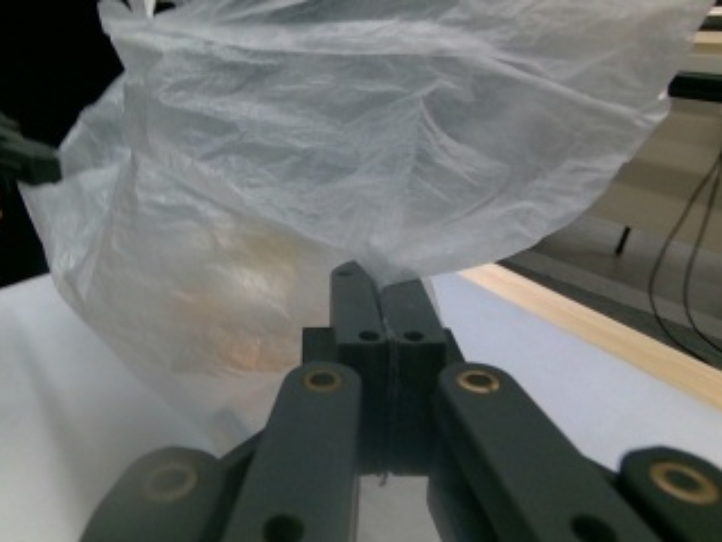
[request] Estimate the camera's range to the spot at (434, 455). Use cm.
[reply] about 7.8 cm
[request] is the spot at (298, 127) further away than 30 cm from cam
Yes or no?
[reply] no
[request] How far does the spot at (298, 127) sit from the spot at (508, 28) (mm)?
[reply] about 58 mm
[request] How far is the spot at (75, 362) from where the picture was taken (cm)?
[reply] about 42.3 cm
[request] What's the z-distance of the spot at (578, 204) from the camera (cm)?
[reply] about 12.4 cm
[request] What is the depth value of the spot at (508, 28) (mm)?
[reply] about 119 mm
